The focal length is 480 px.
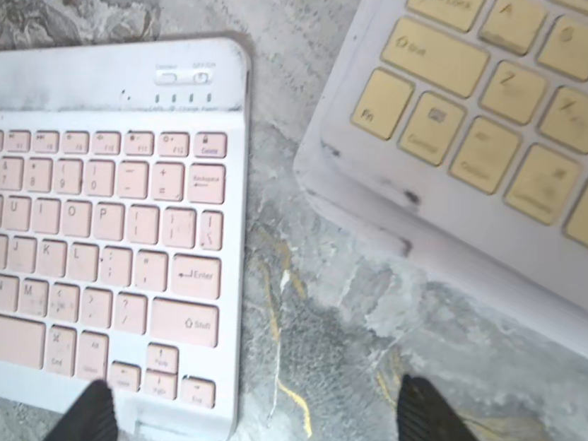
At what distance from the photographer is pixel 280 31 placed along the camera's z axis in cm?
18.1

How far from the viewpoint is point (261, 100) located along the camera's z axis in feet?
0.607

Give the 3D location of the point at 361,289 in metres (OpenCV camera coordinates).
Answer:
(0.023, 0.021, 0.179)

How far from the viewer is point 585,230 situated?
0.478 feet

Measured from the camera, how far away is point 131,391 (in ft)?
0.662

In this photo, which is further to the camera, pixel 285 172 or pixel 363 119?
pixel 285 172

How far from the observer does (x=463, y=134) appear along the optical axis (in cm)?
15.2

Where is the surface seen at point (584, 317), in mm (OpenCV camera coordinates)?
(86, 25, 155)

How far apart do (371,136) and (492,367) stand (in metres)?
0.080

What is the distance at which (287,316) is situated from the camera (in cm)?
18.7

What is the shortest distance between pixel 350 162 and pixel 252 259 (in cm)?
5.9

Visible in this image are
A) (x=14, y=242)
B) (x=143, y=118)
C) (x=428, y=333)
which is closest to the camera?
(x=428, y=333)

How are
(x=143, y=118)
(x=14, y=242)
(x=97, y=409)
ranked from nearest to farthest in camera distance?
(x=97, y=409), (x=143, y=118), (x=14, y=242)

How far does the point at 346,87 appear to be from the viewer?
16.5 cm

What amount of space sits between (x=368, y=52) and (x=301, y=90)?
31 millimetres

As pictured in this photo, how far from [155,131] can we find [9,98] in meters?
0.082

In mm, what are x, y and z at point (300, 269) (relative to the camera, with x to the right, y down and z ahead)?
(2, 16, 185)

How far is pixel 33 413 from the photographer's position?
0.723 feet

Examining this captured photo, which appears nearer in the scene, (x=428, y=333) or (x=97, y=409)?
(x=97, y=409)

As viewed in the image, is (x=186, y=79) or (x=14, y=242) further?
(x=14, y=242)

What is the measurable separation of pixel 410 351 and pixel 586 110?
0.301 ft

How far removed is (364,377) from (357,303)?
24mm

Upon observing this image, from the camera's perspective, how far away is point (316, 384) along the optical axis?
0.606 ft
